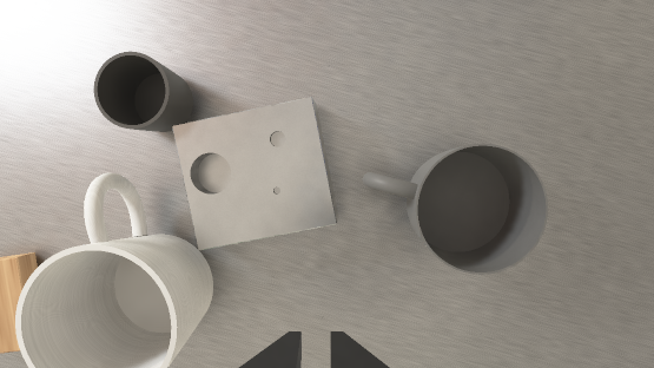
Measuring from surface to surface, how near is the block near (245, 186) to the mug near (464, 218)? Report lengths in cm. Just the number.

2.2

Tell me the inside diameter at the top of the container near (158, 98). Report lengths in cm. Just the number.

4.3

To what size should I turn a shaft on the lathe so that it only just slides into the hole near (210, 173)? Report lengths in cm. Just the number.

2.7

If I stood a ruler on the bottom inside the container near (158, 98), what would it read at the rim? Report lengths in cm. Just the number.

4.7

